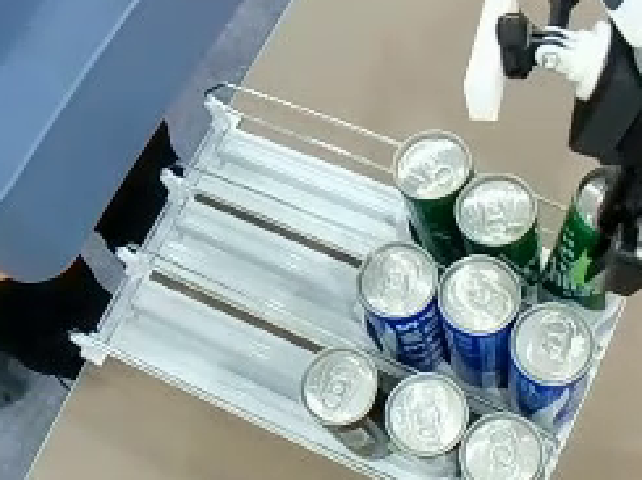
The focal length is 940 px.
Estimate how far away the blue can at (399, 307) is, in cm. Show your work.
Physical span ≈ 4.4 cm
Opposite edges: (365, 311), (436, 304)
Span in the image = sqrt((436 - 365)^2 + (311 - 304)^2) = 71 px
Distance from the camera = focal length * physical span / span in the image = 940 * 4.4 / 71 = 58.3 cm
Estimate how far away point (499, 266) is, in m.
0.57
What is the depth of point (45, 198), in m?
0.48
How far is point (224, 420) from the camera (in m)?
0.73
